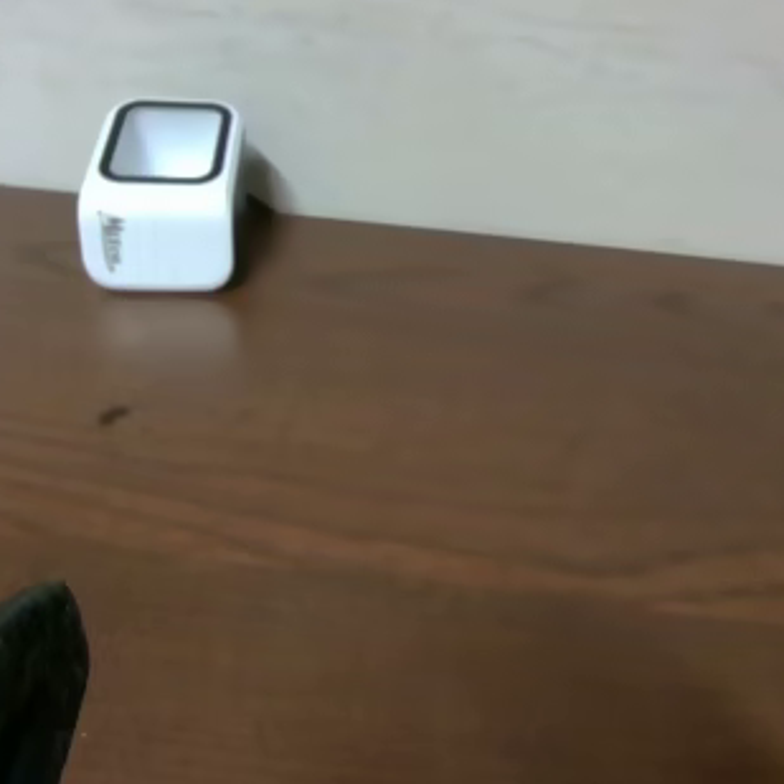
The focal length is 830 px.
width of the scanner in scene - 3 inches.
the scanner distance from lens - 19 inches.
